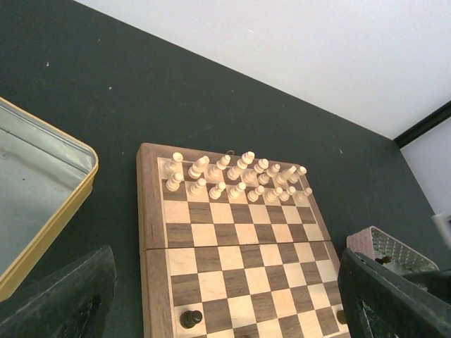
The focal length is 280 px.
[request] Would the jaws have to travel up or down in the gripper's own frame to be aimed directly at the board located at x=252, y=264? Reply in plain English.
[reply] To aim directly at the board located at x=252, y=264, the end effector must shift, in its own frame, down.
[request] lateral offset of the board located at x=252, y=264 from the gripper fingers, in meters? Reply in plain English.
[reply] The off-center distance of the board located at x=252, y=264 from the gripper centerline is 0.029 meters to the right.
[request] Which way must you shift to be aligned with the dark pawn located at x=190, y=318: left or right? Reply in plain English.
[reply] The lateral correction needed for the dark pawn located at x=190, y=318 is to the left.
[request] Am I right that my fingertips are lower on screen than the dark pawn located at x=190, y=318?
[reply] No.
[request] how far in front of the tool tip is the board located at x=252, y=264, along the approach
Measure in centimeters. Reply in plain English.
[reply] Along where the gripper points, the separation between its tips and the board located at x=252, y=264 is 18.5 centimeters.
